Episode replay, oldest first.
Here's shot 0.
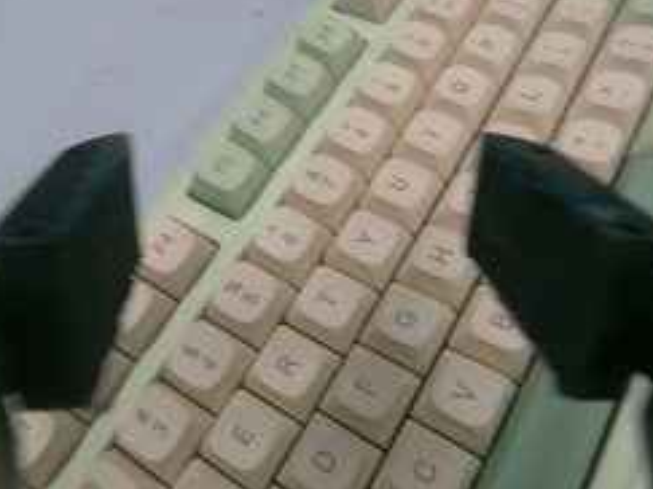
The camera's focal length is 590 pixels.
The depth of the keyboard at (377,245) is 6.0 inches.
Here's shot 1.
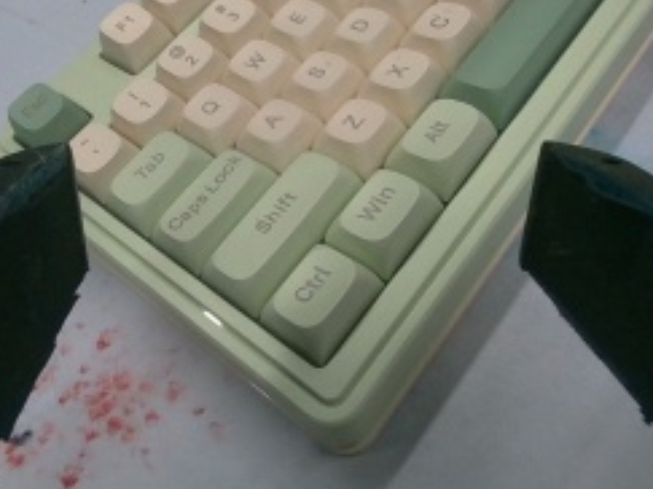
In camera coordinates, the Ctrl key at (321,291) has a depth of 4.8 inches.
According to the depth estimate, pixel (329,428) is 4.7 inches from the camera.
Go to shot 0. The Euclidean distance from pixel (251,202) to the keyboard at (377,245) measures 1.5 inches.
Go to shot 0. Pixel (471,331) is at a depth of 5.4 inches.
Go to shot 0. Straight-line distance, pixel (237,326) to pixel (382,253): 1.6 inches.
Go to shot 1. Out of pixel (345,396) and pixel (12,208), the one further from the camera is pixel (345,396).
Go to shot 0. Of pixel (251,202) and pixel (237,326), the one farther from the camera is pixel (251,202).
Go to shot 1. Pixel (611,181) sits 3.4 inches from the camera.
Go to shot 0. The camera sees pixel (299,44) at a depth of 7.2 inches.
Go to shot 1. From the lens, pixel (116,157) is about 5.9 inches away.
